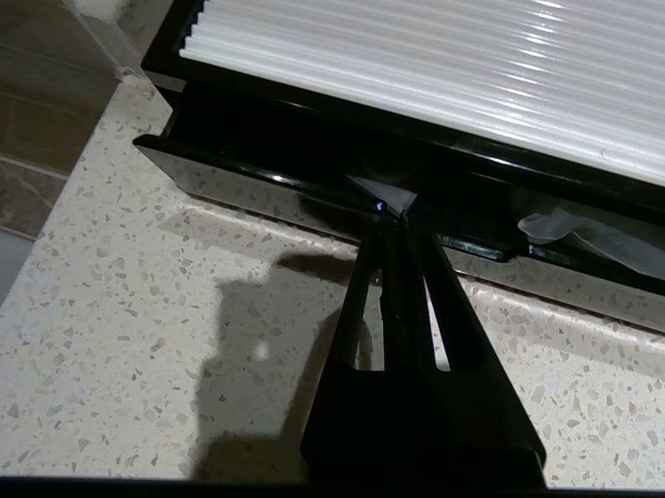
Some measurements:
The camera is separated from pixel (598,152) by 124 mm.
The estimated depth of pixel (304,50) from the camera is 141 mm.
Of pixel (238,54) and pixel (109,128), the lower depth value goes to pixel (238,54).
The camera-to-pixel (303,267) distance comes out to 191 mm.
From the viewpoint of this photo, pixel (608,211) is 126 mm away.
